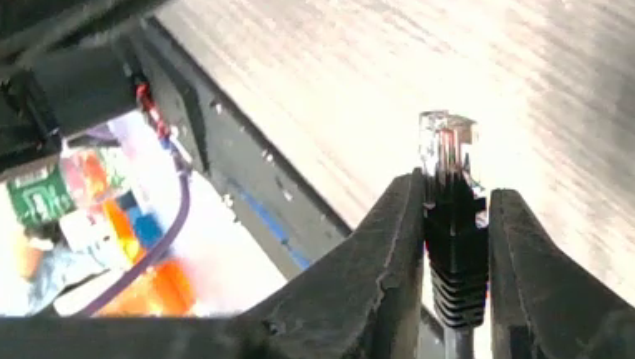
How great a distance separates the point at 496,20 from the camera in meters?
0.15

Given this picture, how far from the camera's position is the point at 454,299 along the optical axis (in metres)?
0.14

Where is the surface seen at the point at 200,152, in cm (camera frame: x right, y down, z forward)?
(-6.8, -1.8, 46.2)

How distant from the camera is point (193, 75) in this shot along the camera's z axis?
41.6 centimetres

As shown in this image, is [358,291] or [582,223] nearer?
[358,291]

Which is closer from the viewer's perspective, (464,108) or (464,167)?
(464,167)

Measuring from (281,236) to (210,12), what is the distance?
0.13 m

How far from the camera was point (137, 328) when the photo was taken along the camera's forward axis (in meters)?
0.04

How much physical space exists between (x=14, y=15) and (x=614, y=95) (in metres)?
0.10

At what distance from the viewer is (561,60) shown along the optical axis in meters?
0.14

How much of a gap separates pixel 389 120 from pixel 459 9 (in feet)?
0.22

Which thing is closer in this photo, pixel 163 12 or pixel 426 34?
pixel 426 34

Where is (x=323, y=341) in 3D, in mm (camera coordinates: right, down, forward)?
(1, 15, 72)

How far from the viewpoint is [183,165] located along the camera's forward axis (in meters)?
0.56

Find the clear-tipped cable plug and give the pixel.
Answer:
[449, 145]

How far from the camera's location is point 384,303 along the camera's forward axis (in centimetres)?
8.4

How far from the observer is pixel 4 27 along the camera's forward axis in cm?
8.8

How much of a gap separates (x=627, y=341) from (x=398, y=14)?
16.5 centimetres
